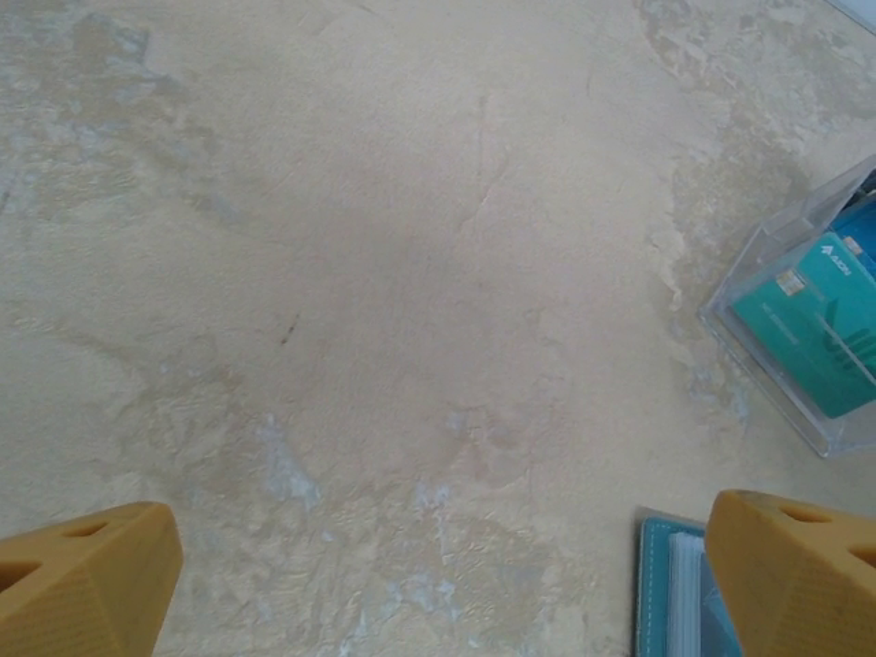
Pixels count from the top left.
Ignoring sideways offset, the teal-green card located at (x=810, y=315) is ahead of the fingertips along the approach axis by 6.8 in.
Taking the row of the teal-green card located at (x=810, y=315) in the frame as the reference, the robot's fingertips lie below it.
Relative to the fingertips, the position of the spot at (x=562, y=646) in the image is lower.
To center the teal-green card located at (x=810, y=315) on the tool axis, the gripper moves 7.4 in to the right and 1.6 in down.
